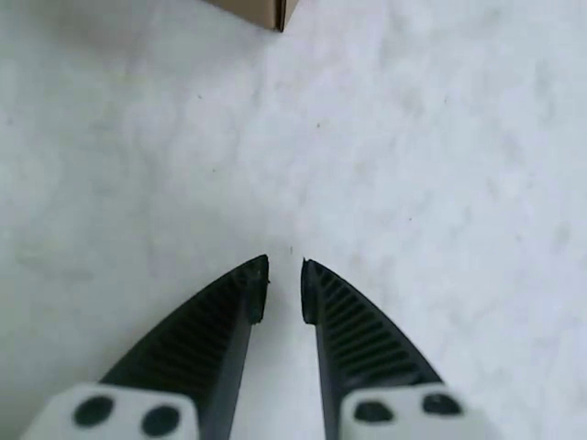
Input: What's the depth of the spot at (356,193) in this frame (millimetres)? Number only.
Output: 151
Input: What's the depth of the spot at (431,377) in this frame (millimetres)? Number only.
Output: 89
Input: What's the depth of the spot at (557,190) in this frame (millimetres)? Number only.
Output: 155
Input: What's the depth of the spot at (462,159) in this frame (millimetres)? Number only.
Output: 154
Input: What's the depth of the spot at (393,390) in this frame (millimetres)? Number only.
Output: 80
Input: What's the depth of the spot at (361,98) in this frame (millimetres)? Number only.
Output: 154
